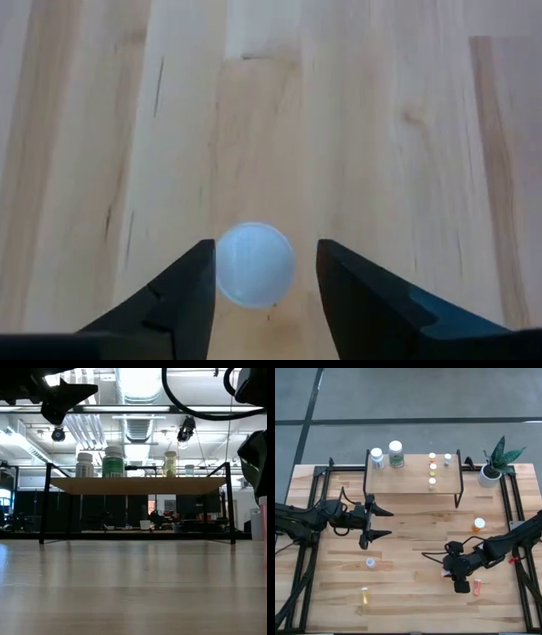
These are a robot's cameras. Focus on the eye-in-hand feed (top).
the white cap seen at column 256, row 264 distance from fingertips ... 7mm
